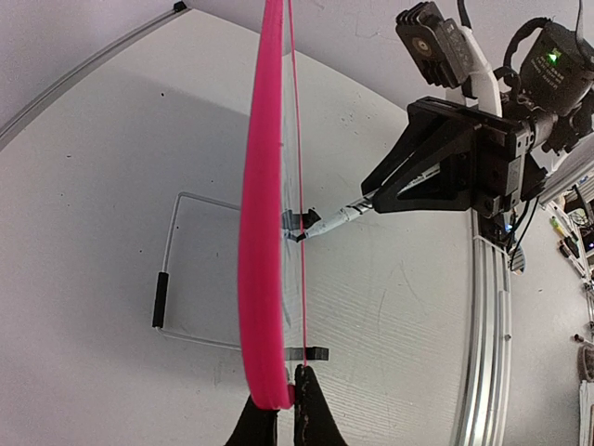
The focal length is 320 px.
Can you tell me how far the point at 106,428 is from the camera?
20.8cm

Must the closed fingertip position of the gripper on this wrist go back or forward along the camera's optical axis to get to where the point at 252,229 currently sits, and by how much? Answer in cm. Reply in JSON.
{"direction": "back", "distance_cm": 4.8}

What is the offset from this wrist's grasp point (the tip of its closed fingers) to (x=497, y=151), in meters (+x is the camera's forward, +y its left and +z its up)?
(0.085, -0.140, 0.096)

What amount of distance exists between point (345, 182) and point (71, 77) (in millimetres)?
471

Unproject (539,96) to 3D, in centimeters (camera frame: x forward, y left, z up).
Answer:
(18.2, -19.7, 9.5)

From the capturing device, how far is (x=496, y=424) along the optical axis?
1.040 feet

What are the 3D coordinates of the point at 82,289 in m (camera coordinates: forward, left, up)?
(0.262, 0.206, -0.071)

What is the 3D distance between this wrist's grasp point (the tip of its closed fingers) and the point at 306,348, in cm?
23.4

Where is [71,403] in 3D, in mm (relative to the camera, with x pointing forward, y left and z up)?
(207, 199, -170)

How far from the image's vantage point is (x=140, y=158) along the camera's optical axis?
357mm

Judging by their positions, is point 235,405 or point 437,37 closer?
point 437,37

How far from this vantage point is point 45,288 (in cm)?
24.7

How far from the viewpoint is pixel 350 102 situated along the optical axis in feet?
1.856

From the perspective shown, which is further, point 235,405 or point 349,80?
point 349,80

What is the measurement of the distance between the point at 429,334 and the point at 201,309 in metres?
0.290

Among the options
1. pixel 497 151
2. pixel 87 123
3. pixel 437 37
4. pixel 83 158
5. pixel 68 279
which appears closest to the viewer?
pixel 437 37

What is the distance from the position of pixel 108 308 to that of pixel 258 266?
11.43 inches

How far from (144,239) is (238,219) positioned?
0.360 ft

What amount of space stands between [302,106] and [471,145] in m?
0.367

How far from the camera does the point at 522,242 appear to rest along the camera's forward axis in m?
0.547

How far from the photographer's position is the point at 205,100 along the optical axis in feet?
1.451

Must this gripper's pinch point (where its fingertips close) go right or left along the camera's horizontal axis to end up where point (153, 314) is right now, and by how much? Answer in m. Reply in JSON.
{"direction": "left", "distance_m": 0.132}

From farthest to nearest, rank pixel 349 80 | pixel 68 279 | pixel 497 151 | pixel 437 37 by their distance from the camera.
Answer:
pixel 349 80, pixel 68 279, pixel 497 151, pixel 437 37

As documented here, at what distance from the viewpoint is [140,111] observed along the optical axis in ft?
1.293

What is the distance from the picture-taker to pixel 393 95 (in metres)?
0.640

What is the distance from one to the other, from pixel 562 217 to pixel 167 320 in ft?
3.359
